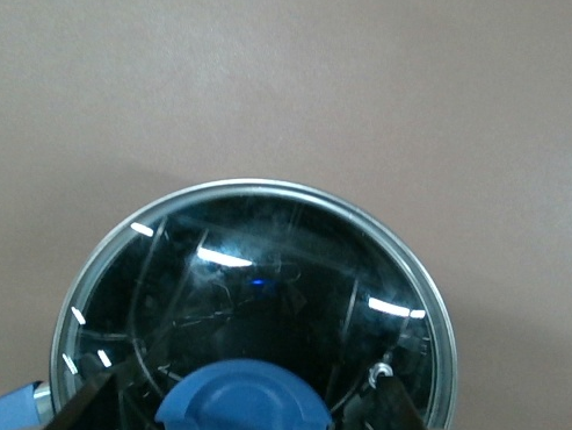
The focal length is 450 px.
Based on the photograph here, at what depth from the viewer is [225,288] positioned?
7.64 inches

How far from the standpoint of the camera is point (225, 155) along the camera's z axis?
270 millimetres

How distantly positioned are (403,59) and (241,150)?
0.11 m

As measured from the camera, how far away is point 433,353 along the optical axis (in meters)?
0.19

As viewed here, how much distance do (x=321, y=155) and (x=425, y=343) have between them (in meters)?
0.13

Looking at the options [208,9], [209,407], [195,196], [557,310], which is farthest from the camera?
[557,310]

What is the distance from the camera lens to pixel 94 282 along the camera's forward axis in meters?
0.19

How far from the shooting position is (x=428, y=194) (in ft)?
0.91

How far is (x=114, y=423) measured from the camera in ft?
0.48

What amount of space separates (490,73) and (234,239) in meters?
0.19

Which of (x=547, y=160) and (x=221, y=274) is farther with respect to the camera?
(x=547, y=160)

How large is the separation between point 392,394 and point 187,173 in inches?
7.12

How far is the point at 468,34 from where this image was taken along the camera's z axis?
26.8 centimetres

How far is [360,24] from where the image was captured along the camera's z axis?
0.872 feet

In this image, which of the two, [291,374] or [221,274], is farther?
[221,274]

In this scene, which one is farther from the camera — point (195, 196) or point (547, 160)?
point (547, 160)

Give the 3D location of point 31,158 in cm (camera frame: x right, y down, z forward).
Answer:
(-15.3, -3.4, 26.5)

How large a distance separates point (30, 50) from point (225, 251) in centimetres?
18.1

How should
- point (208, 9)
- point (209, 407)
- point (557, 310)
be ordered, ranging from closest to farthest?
point (209, 407) → point (208, 9) → point (557, 310)

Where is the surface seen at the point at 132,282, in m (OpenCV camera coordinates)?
(-0.066, 0.029, 0.193)

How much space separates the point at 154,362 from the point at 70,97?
167 mm

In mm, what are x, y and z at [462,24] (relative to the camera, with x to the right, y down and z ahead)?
(105, -113, 268)

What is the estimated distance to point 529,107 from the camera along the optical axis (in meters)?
0.27
